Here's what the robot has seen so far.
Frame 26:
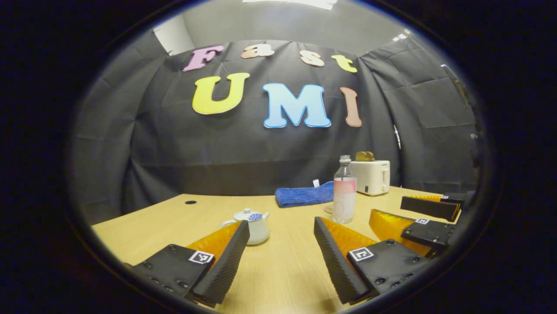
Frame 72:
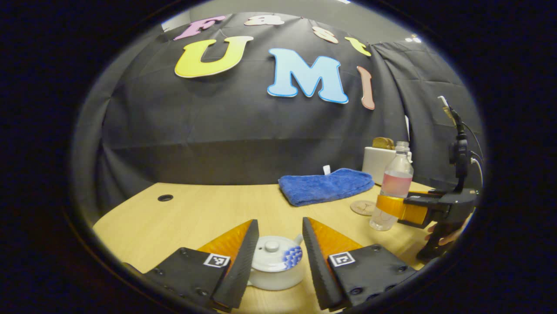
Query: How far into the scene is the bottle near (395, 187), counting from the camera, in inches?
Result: I'd say 7.0 inches.
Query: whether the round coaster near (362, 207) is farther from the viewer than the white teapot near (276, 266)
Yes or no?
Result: Yes.
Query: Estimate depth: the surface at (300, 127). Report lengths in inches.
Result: Roughly 20.7 inches from the viewpoint.
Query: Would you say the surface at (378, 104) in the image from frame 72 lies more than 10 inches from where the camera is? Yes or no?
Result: Yes.
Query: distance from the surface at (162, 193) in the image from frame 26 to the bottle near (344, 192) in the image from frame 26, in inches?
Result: Best guess: 35.3 inches.
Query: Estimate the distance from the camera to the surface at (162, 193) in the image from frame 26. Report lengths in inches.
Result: The camera is 22.9 inches from the surface at (162, 193) in the image from frame 26.
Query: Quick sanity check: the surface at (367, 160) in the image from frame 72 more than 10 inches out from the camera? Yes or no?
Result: Yes.
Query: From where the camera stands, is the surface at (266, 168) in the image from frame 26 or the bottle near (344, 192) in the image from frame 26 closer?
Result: I'd say the bottle near (344, 192) in the image from frame 26.
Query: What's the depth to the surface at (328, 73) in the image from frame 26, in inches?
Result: Its depth is about 29.4 inches.
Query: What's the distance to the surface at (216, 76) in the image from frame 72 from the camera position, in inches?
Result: It's roughly 16.4 inches from the lens.
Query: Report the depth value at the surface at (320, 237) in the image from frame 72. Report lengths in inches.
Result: 3.8 inches.
